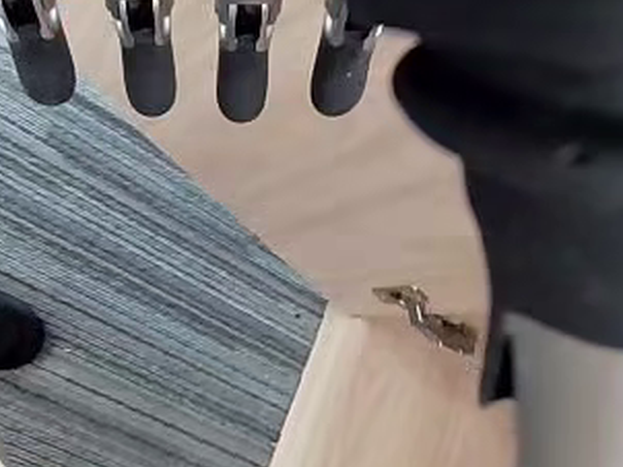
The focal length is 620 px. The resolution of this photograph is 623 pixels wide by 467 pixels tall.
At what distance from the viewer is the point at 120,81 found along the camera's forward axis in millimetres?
530

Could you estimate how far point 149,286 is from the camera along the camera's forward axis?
0.622 metres

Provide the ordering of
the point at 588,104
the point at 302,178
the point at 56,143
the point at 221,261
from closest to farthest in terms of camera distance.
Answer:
the point at 588,104, the point at 302,178, the point at 56,143, the point at 221,261

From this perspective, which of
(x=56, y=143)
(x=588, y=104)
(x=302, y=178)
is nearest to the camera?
(x=588, y=104)

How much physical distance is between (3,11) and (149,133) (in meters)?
0.456

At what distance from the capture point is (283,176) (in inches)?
20.24

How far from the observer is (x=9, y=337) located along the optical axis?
0.532 metres

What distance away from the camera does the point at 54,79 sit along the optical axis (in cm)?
15.8

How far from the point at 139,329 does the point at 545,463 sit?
0.580 meters

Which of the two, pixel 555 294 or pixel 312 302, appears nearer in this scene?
pixel 555 294

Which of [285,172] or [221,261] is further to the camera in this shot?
[221,261]

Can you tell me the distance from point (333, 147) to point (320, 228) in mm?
119

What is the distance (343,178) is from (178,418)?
31.3cm

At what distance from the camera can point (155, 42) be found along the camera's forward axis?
0.518ft

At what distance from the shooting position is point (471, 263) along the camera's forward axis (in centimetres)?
48.7

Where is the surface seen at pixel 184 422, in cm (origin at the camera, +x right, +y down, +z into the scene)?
(-12.8, 19.0, 62.4)

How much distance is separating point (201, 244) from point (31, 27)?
526 mm

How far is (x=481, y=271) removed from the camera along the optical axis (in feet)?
1.605

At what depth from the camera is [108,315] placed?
0.595m

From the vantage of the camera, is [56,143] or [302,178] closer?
[302,178]

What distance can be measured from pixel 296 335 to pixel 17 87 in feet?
1.293

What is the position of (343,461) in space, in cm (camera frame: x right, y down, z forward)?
(3.0, 22.8, 64.5)

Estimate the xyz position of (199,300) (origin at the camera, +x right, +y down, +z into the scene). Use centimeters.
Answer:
(-11.8, 7.0, 65.0)
